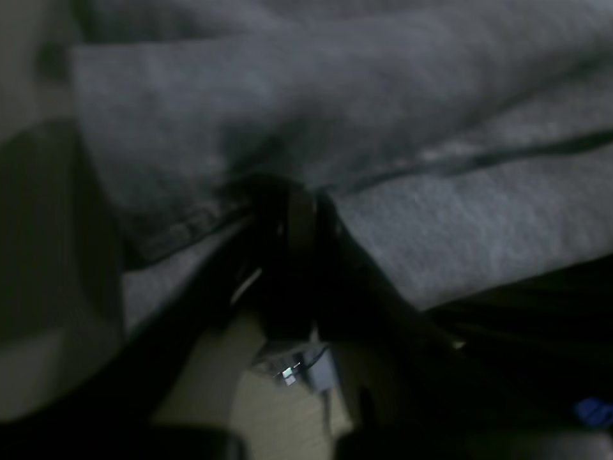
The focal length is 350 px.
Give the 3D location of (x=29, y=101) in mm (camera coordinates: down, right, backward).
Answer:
(-39, -85, -104)

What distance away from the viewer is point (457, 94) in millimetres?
127

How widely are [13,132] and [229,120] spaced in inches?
2.60

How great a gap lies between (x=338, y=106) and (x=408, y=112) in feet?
0.088

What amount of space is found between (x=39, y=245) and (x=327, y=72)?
107 millimetres

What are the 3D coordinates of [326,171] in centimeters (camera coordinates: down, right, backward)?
(-2.0, 0.7, -12.1)

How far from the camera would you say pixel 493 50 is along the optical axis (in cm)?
12.7

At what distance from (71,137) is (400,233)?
0.113m

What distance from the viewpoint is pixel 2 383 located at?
4.05 inches

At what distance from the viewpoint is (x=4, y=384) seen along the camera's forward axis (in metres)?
0.103

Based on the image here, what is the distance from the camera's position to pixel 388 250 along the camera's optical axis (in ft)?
0.413

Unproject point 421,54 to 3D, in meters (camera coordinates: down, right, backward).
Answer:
(-0.062, 0.041, -0.124)

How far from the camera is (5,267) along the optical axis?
4.05 inches

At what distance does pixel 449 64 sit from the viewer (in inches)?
4.96

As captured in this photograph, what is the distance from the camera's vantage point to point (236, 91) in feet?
0.354

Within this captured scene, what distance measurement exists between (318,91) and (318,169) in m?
0.025

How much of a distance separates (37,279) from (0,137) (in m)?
0.044

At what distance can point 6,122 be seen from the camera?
0.103m
